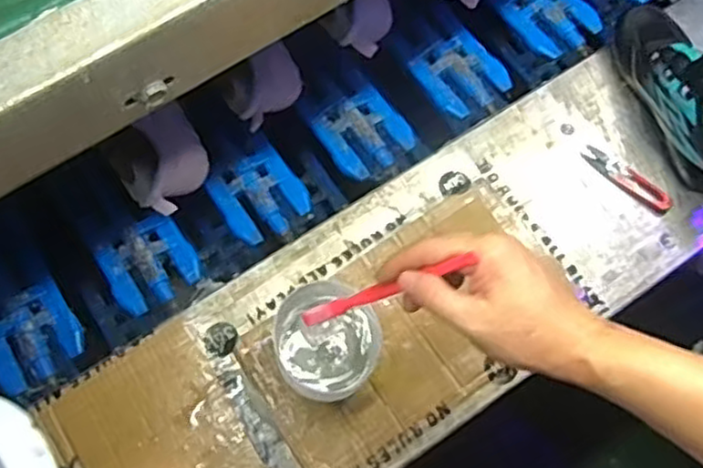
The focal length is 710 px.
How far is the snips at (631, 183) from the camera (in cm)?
73.7
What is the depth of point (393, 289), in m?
0.497
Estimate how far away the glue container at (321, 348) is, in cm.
65.3
